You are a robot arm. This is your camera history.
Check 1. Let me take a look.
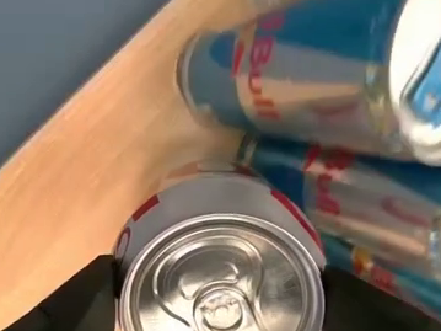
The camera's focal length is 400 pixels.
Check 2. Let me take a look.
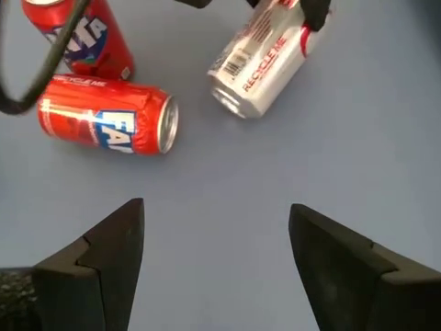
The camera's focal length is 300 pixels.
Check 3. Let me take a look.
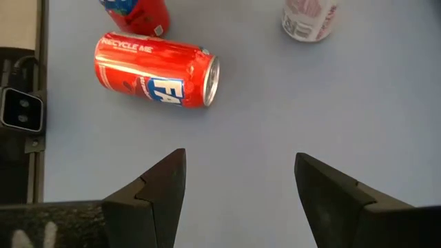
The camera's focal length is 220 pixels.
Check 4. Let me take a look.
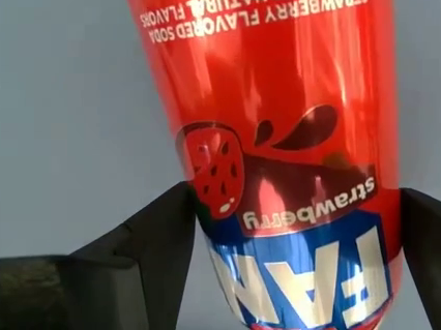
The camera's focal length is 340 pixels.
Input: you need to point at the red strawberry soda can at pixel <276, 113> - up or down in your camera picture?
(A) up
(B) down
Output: (A) up
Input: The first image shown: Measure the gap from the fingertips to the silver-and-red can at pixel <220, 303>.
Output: 0.3 inches
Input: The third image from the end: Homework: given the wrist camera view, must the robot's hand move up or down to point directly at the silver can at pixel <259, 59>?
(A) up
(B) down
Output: (A) up
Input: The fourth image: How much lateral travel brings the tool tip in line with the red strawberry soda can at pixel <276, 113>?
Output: 0.3 inches left
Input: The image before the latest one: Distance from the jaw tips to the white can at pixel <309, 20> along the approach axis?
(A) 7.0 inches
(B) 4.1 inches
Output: (A) 7.0 inches
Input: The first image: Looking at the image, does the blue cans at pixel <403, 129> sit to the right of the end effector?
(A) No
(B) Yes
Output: (B) Yes
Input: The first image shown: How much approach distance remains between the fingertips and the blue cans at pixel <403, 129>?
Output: 0.3 inches
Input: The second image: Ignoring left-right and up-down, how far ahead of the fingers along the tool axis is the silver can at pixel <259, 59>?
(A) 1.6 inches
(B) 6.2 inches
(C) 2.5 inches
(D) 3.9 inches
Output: (B) 6.2 inches
